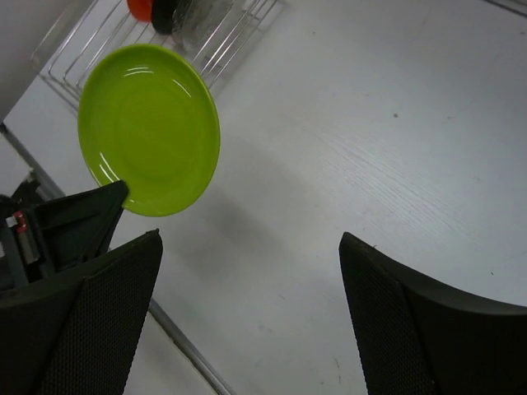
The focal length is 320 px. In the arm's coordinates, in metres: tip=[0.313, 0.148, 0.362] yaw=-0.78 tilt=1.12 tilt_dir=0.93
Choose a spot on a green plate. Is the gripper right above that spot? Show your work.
Green plate: pixel (149, 125)
Spot straight below the gripper: (327, 261)
Error right in the picture ≈ -0.132 m
Error up in the picture ≈ 0.117 m
Picture right, in the arm's axes = (cos(yaw), sin(yaw)) = (cos(-0.78), sin(-0.78)) = (0.711, -0.703)
Picture up, in the arm's axes = (-sin(yaw), cos(yaw)) = (0.703, 0.711)
Move = error right · picture right + error up · picture up = -0.132 · (0.711, -0.703) + 0.117 · (0.703, 0.711) = (-0.012, 0.176) m
Goal = tip + move = (0.313, 0.148) + (-0.012, 0.176) = (0.301, 0.324) m
Distance to move = √((-0.012)² + 0.176²) = 0.176 m
Lined up (within 0.02 m)? 0.176 ≥ 0.02, so no
